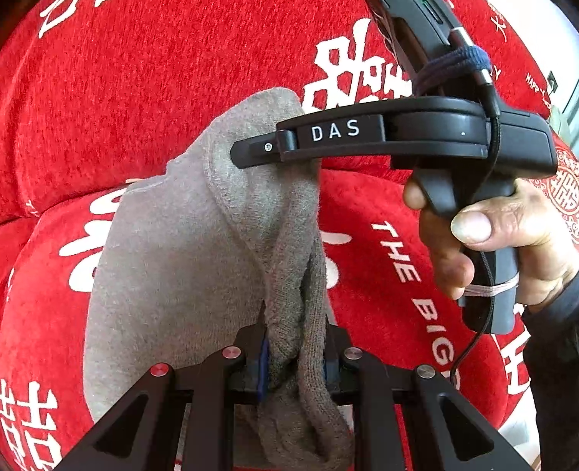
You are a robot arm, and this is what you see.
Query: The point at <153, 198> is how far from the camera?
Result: roughly 0.197m
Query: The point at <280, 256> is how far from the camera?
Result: roughly 0.105m
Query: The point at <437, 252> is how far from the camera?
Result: roughly 0.108m
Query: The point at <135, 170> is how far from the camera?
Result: roughly 0.282m
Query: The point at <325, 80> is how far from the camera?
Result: roughly 0.257m
